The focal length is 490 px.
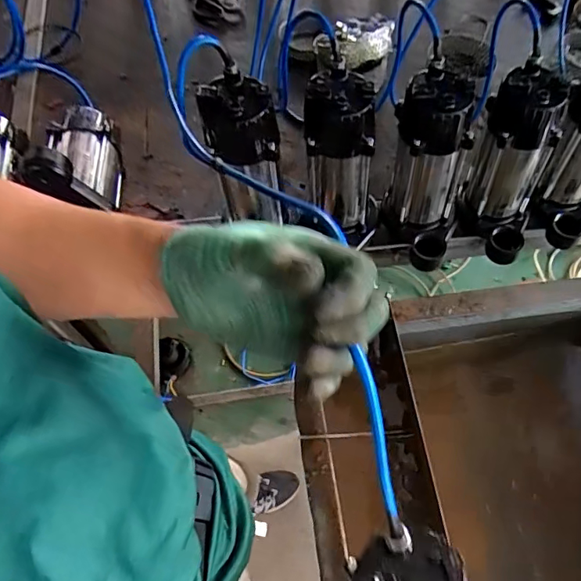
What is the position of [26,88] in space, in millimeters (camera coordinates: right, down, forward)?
(-448, -337, 1037)

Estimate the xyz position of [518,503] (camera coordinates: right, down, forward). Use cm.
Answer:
(37.6, 35.1, 70.9)

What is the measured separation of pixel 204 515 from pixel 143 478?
9.0 cm

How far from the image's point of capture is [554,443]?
73.0 cm

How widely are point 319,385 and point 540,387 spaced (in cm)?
63.3

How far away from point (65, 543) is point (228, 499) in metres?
0.199

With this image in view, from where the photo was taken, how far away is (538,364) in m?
0.793

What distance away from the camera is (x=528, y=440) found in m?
0.740

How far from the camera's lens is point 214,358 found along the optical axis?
156.7 centimetres

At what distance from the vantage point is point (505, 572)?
666 millimetres

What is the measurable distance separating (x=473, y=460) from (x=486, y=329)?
8.70 inches

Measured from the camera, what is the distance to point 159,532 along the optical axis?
33.9 centimetres

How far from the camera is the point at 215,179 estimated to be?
2.922ft

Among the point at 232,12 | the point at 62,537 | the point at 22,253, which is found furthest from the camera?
the point at 232,12

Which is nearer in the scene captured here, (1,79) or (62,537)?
(62,537)

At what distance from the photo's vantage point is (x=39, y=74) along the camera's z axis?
3.345 feet

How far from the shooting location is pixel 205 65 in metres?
1.059

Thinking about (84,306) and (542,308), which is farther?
(542,308)

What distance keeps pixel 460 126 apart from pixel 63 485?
592 millimetres

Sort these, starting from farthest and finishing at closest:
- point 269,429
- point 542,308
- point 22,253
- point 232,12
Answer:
1. point 269,429
2. point 232,12
3. point 542,308
4. point 22,253

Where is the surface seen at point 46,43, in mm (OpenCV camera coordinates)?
(-429, -434, 1088)

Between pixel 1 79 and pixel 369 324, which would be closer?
pixel 369 324

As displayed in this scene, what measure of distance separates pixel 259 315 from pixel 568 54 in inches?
42.19
